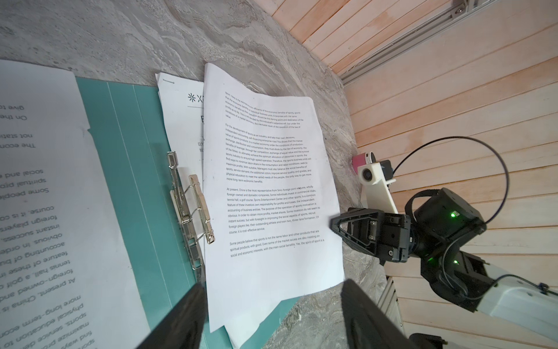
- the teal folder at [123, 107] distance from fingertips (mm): 208
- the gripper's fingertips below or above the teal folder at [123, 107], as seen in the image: below
